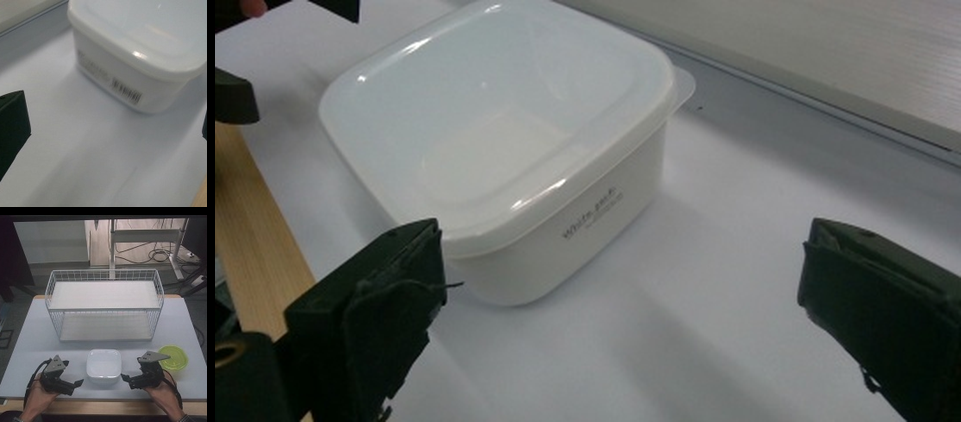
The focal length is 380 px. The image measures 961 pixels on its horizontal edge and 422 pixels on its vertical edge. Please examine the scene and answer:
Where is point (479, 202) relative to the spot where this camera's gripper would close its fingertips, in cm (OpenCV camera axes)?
(-4.1, -0.9, 0.0)

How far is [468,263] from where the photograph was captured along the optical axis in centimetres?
12.4

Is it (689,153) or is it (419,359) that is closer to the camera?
(419,359)

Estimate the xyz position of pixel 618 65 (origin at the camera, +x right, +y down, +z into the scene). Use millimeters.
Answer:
(12, -54, 144)

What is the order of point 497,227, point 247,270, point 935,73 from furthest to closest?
point 247,270 > point 935,73 > point 497,227

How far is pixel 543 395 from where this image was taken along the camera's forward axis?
0.468 ft

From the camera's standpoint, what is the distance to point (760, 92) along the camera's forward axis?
0.705ft

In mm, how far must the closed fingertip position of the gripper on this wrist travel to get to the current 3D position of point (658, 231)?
67

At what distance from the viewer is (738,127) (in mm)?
203

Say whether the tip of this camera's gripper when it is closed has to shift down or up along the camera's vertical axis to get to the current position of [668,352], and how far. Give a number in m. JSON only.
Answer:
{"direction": "down", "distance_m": 0.047}

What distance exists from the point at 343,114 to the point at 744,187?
175mm

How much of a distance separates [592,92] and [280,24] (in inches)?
15.25

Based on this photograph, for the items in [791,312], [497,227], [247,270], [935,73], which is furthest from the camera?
[247,270]

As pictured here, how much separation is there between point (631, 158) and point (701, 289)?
0.201 ft

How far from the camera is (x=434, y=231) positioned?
8.2 cm

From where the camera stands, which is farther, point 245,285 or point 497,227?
point 245,285

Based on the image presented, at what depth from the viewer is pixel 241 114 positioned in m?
0.15

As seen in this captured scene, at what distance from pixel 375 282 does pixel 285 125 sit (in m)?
0.27

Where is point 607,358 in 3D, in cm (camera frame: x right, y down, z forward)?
(0.8, 5.7, 14.7)

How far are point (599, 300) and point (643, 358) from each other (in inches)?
1.15

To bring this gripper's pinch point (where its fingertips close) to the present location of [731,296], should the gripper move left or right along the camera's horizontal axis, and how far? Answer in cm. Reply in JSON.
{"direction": "right", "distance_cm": 4.9}

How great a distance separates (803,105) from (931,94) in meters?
0.05

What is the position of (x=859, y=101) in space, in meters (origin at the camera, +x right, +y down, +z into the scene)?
(0.132, -0.053, 0.183)

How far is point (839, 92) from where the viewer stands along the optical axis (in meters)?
0.19

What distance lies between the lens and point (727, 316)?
0.487 feet

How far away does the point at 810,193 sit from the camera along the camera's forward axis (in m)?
0.17
